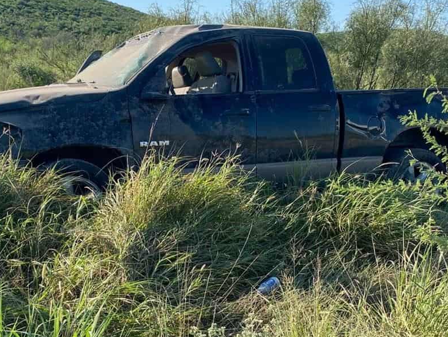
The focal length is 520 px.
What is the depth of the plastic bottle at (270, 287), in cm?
335.5
